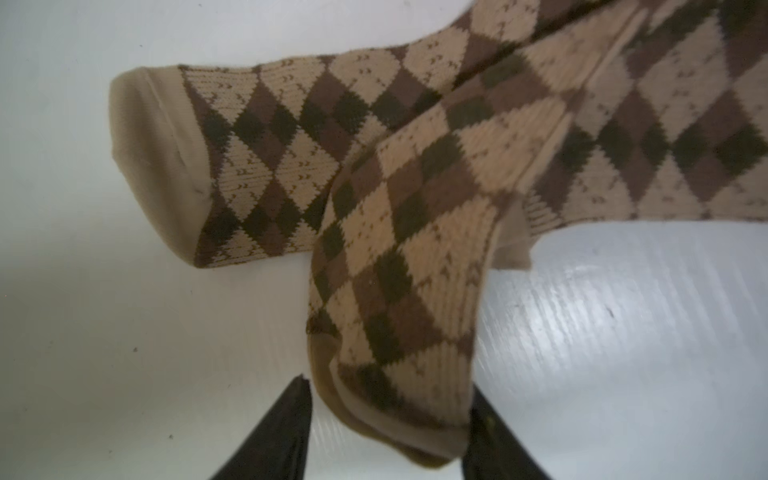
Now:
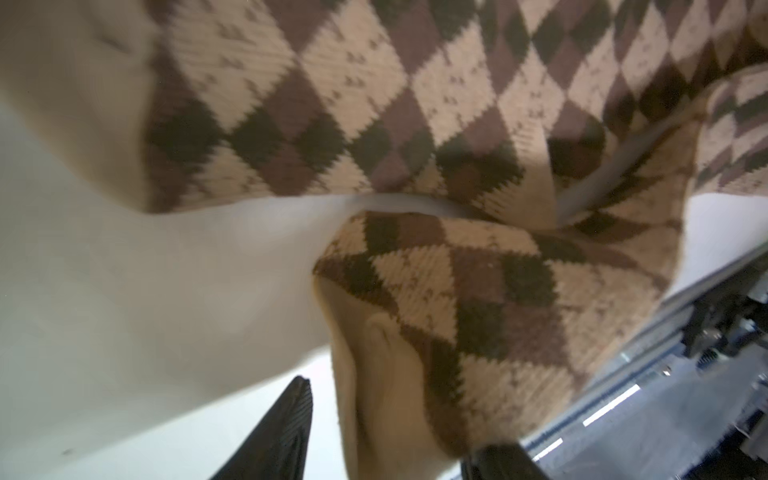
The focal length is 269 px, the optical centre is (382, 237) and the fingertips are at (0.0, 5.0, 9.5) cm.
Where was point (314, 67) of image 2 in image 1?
[282, 176]
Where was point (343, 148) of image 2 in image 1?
[300, 218]
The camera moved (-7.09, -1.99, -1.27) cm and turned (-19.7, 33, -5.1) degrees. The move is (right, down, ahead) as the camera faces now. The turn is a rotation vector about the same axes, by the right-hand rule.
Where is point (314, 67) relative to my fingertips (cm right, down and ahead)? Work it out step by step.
Match in image 1: (282, 176)
Lens distortion: small
Without the rotation = (282, 176) rotated by (19.7, -33, 5.1) degrees = (-31, -52)
Parallax in x = -31 - 314 = -345 px
Pixels from centre = -31 - 382 = -413 px
Depth = (focal length * move right - pixels from centre * move ahead) / parallax = (269 * (-7.09) - (-413) * (-1.27)) / (-345) = (-1907.21 - 524.51) / (-345) = -2431.72 / (-345) = 7.0 cm
Right of the camera ≈ -1.8 cm
Down from the camera ≈ -4.2 cm
From the fingertips = (right, down, depth) - fingertips = (-1.8, -4.2, 7.0) - (0.0, 5.0, 9.5) = (-1.8, -9.2, -2.5) cm
Between the fingers? no
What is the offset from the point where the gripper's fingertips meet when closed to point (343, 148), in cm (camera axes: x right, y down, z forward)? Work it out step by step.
Match in image 1: (300, 218)
Lens distortion: small
Without the rotation = (300, 218) rotated by (19.7, -33, 5.1) degrees = (39, 54)
Parallax in x = 39 - 343 = -304 px
Pixels from centre = 39 - 382 = -343 px
Depth = (focal length * move right - pixels from centre * move ahead) / parallax = (269 * (-7.09) - (-343) * (-1.27)) / (-304) = (-1907.21 - 435.61) / (-304) = -2342.82 / (-304) = 7.7 cm
Right of the camera ≈ -1.1 cm
Down from the camera ≈ -2.4 cm
From the fingertips = (right, down, depth) - fingertips = (-1.1, -2.4, 7.7) - (0.0, 5.0, 9.5) = (-1.1, -7.4, -1.8) cm
Between the fingers? no
